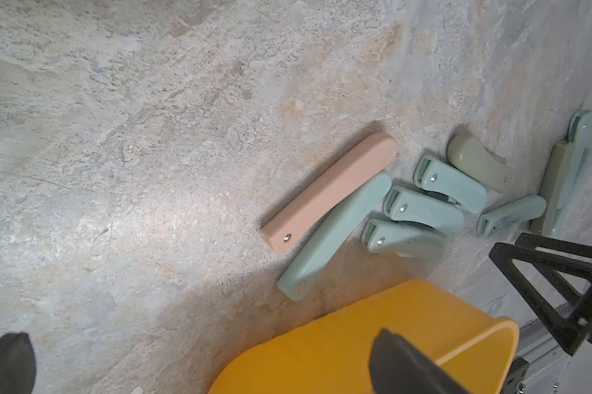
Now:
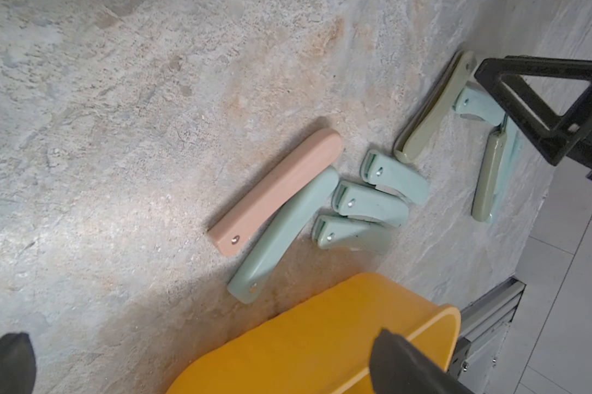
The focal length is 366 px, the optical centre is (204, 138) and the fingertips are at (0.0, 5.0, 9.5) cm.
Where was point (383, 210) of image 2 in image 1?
[436, 217]
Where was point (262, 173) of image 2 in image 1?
[315, 175]
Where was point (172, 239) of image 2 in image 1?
[227, 234]
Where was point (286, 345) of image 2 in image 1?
[331, 346]
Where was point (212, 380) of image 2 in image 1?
[260, 371]
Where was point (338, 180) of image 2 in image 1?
[390, 185]
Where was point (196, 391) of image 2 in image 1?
[242, 381]
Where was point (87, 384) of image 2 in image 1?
[146, 363]
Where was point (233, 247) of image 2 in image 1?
[285, 244]
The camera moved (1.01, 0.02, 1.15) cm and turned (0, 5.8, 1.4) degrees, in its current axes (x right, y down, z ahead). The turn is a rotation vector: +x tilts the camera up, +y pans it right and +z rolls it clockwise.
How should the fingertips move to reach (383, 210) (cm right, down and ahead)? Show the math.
Match in image 1: (436, 217)
Lens distortion: small
With the camera's turn undone = (436, 217) rotated by (0, -5.8, -1.4) degrees = (389, 208)
Shift in x = 389 - 383 = 6 px, too small to triangulate
Depth ≈ 27.8 cm
Right of the camera ≈ 13.6 cm
Down from the camera ≈ 5.1 cm
Offset = (right, down, depth) - fingertips = (13.6, 5.1, 27.8) - (0.0, 5.0, 9.5) = (13.6, 0.1, 18.3) cm
Between the fingers? no
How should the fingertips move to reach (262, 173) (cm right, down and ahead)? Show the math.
Match in image 1: (315, 175)
Lens distortion: small
With the camera's turn undone = (315, 175) rotated by (0, -5.8, -1.4) degrees = (276, 172)
Shift in x = 276 - 262 = 14 px
Pixels from centre = 276 - 204 = 72 px
Depth = (focal length * move right - pixels from centre * move ahead) / shift = (366 * 1.01 - 72 * 1.15) / 14 = (369.66 - 82.8) / 14 = 286.86 / 14 = 20.5 cm
Right of the camera ≈ 3.2 cm
Down from the camera ≈ 1.8 cm
Offset = (right, down, depth) - fingertips = (3.2, 1.8, 20.5) - (0.0, 5.0, 9.5) = (3.2, -3.2, 11.0) cm
Between the fingers? no
